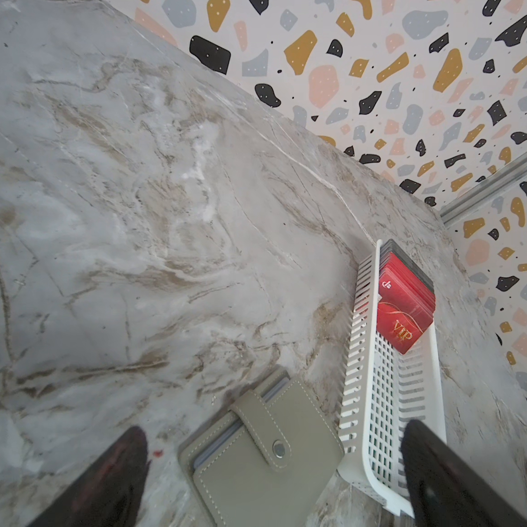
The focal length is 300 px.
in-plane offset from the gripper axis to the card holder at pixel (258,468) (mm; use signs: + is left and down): (+11, +114)
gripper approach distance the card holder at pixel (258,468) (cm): 6.1
